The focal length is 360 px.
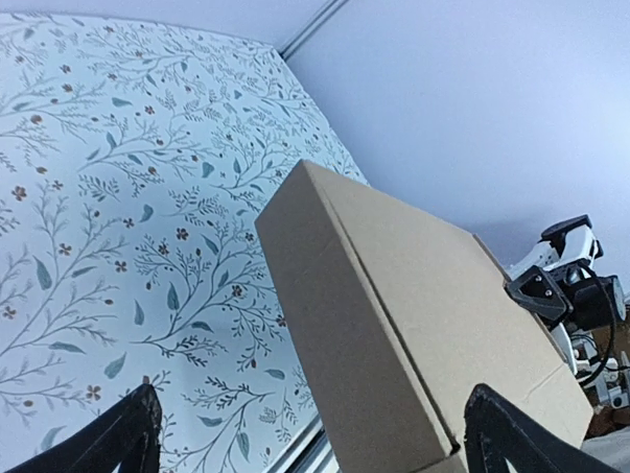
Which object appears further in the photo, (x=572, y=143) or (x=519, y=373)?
(x=572, y=143)

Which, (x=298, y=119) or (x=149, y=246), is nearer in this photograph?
(x=149, y=246)

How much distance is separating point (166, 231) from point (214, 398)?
19.7 centimetres

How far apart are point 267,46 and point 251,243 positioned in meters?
0.622

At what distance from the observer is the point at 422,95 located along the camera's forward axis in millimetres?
778

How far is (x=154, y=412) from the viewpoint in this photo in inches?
3.52

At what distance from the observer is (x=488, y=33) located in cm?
65.2

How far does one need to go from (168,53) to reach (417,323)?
0.610 m

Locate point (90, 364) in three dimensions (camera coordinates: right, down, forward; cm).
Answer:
(-20.2, 11.7, 26.4)

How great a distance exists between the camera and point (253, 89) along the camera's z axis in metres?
0.680

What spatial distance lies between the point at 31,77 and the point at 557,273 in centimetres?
76.3

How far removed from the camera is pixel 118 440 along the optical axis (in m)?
0.068

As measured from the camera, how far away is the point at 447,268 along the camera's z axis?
0.248 meters

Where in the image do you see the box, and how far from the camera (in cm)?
[420,297], 18.6 cm

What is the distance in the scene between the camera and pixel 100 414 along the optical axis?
0.250 metres

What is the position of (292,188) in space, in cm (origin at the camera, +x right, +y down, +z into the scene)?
(-1.4, -3.0, 21.9)

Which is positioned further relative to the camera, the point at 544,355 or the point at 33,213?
the point at 33,213

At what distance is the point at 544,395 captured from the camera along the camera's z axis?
0.204 meters
